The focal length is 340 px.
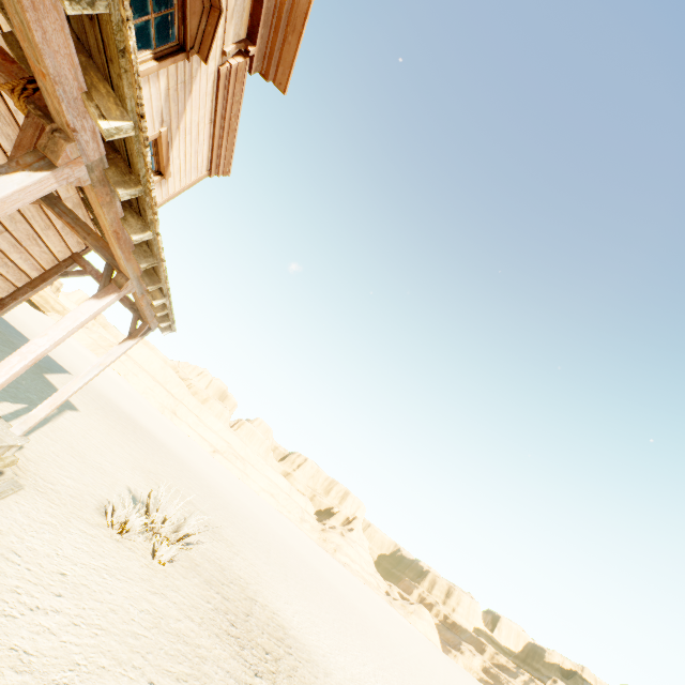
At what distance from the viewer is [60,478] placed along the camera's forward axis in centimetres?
668

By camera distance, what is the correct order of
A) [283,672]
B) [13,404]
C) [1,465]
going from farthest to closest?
[13,404] > [283,672] > [1,465]

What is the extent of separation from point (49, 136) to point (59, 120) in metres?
0.15

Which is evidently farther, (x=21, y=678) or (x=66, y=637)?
(x=66, y=637)

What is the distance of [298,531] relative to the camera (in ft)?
244

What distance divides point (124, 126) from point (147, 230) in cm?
138

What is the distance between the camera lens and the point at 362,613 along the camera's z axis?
26.3 metres

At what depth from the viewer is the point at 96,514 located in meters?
6.50

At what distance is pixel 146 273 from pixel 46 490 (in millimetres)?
4391

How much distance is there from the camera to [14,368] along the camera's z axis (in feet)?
12.8

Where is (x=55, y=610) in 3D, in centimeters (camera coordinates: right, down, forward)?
(-304, 283, 362)

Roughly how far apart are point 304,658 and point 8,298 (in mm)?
9736

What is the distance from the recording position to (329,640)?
11242 mm

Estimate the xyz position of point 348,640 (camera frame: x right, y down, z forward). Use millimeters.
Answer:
(233, 11790, 13547)

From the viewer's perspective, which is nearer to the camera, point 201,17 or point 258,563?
point 201,17

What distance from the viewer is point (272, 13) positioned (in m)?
5.45

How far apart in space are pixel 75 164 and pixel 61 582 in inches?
184

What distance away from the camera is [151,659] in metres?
4.06

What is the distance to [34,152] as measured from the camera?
7.51 feet

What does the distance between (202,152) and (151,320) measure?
12.5 ft

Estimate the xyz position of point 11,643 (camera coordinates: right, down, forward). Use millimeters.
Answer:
(-2832, 2575, 2928)

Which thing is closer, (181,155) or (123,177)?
(123,177)

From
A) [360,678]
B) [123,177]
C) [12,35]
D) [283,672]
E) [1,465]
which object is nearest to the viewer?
[123,177]
